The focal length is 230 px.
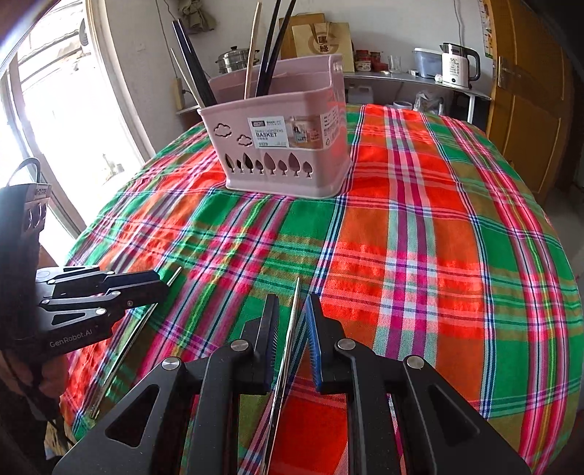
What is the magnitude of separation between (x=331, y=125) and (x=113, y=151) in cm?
376.4

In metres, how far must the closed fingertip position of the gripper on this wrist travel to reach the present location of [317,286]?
0.04

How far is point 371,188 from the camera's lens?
21.8cm

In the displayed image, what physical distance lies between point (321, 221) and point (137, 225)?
0.25m

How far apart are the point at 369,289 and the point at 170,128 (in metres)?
1.55

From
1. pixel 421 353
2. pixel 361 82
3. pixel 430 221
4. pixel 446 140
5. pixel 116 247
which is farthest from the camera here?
pixel 361 82

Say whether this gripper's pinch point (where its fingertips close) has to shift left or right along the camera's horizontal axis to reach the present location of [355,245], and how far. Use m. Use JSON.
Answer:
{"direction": "right", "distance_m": 0.051}

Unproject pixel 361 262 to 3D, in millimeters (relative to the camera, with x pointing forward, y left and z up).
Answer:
(164, -54, -13)

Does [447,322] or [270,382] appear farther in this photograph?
[447,322]

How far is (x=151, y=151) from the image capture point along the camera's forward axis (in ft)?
3.74

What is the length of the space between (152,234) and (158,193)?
10.2 centimetres

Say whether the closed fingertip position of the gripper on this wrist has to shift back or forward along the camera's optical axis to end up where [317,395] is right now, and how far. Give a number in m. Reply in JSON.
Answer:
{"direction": "back", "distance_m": 0.020}

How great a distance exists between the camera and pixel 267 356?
75 millimetres

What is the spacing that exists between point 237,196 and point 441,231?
0.21m

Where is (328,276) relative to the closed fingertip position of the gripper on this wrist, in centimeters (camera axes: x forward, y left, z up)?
(3.4, -2.7, 1.4)

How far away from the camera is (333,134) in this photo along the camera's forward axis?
0.19m

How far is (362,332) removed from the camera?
13.0cm

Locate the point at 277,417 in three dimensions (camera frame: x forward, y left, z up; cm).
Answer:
(10.4, 0.8, -10.1)

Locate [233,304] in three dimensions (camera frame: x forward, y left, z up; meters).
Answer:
(0.162, 0.043, -0.044)

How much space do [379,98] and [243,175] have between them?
138.1cm

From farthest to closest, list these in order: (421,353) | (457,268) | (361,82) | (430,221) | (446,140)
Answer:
(361,82) → (446,140) → (430,221) → (457,268) → (421,353)

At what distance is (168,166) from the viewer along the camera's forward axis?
381 mm

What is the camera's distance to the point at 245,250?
7.64 inches

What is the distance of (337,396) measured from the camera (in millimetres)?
107

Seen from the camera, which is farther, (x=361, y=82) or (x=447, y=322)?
(x=361, y=82)

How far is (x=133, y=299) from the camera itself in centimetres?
13.8

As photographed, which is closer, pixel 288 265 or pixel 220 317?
pixel 220 317
